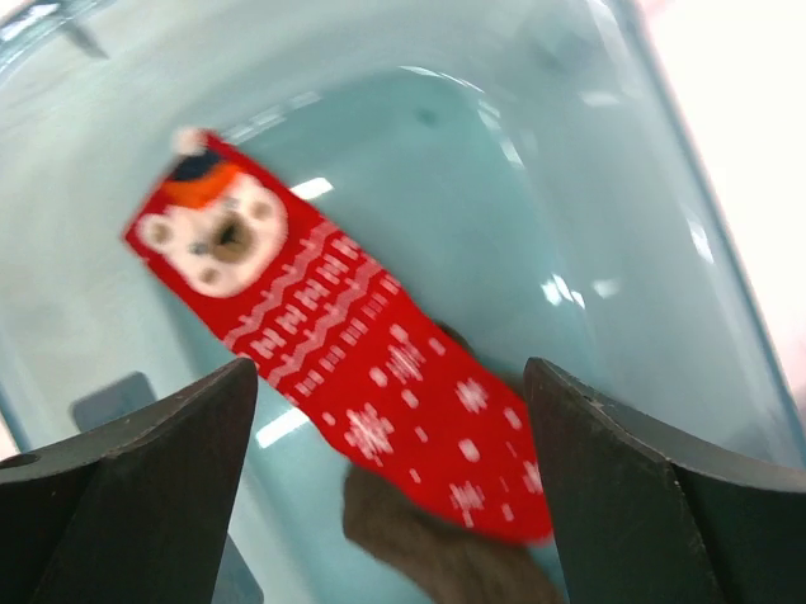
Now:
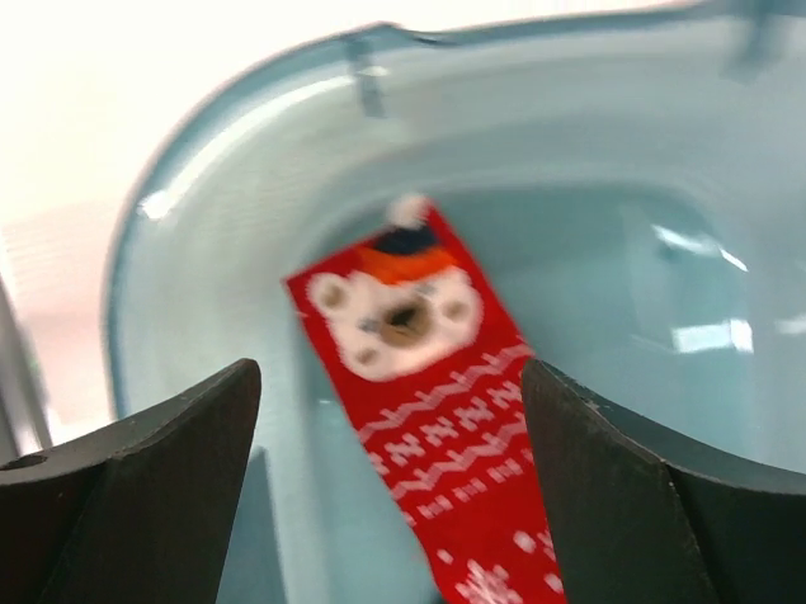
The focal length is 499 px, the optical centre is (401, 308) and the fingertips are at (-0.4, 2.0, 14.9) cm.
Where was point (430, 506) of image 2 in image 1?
[305, 382]
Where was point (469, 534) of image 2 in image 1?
[341, 394]
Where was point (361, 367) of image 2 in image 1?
[207, 287]
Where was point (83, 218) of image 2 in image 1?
out of view
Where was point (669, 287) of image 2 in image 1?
[439, 143]
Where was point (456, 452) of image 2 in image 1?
[309, 330]
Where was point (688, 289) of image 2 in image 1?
[457, 142]
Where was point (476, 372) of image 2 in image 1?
[303, 260]
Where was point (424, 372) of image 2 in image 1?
[263, 275]
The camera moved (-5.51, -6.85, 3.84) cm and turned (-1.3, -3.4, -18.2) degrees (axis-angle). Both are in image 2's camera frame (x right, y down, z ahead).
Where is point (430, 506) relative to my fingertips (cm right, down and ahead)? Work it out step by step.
Same point in image 1: (305, 382)
Lens distortion: small
Corrected for the turn = (305, 382) rotated by (1.3, 3.4, 18.2) degrees = (319, 341)
Parallax in y = 341 - 506 = -165 px
Pixels from centre = 341 - 308 = 33 px
Depth = (focal length * move down - pixels from centre * move ahead) / parallax = (499 * (-6.85) - 33 * 3.84) / (-165) = (-3418.15 - 126.72) / (-165) = -3544.87 / (-165) = 21.5 cm
Right of the camera = (x - centre x) * depth / focal length = (430 - 401) * 21.5 / 499 = 1.2 cm
Down from the camera = (y - centre y) * depth / focal length = (506 - 308) * 21.5 / 499 = 8.5 cm
From the fingertips = (right, down, depth) - fingertips = (1.2, 8.5, 21.5) - (-0.4, 2.0, 14.9) = (1.6, 6.5, 6.6) cm
If I closed now, would that point be between the fingertips? no
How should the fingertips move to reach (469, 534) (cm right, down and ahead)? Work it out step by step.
Same point in image 1: (341, 394)
Lens distortion: small
Corrected for the turn = (341, 394) rotated by (1.3, 3.4, 18.2) degrees = (349, 364)
Parallax in y = 364 - 534 = -170 px
Pixels from centre = 364 - 308 = 56 px
Depth = (focal length * move down - pixels from centre * move ahead) / parallax = (499 * (-6.85) - 56 * 3.84) / (-170) = (-3418.15 - 215.04) / (-170) = -3633.19 / (-170) = 21.4 cm
Right of the camera = (x - centre x) * depth / focal length = (469 - 401) * 21.4 / 499 = 2.9 cm
Down from the camera = (y - centre y) * depth / focal length = (534 - 308) * 21.4 / 499 = 9.7 cm
From the fingertips = (right, down, depth) - fingertips = (2.9, 9.7, 21.4) - (-0.4, 2.0, 14.9) = (3.3, 7.7, 6.5) cm
If I closed now, would that point be between the fingertips? no
